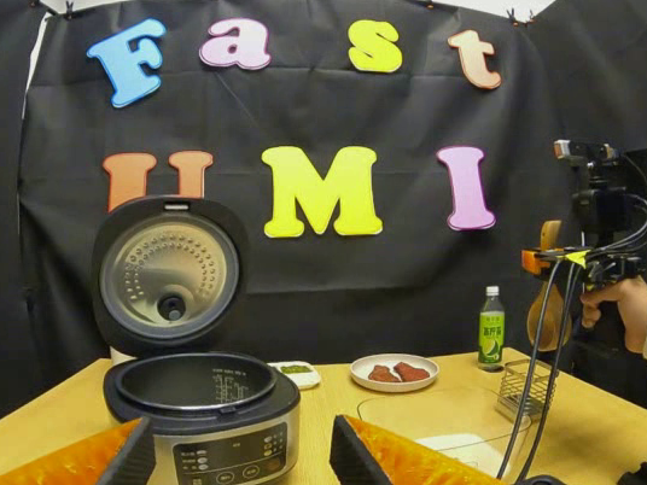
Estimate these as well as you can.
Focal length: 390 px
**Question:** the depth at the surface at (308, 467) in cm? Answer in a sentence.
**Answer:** From the lens, the surface at (308, 467) is about 42.2 centimetres away.

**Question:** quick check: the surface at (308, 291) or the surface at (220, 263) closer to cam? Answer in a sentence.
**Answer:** When the surface at (308, 291) and the surface at (220, 263) are compared by distance to the camera, the closer is the surface at (220, 263).

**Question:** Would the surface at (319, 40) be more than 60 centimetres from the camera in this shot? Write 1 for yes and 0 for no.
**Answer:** 1

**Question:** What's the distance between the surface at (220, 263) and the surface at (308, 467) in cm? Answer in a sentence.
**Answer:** The straight-line distance between the surface at (220, 263) and the surface at (308, 467) is 34.2 centimetres.

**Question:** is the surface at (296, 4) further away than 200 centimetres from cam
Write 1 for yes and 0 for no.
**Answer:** 0

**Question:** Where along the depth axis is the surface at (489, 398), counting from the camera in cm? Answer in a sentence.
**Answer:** The camera sees the surface at (489, 398) at a depth of 61.8 centimetres.

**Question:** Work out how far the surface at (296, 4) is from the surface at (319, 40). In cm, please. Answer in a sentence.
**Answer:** The estimated distance from the surface at (319, 40) to the surface at (296, 4) is 18.7 centimetres.

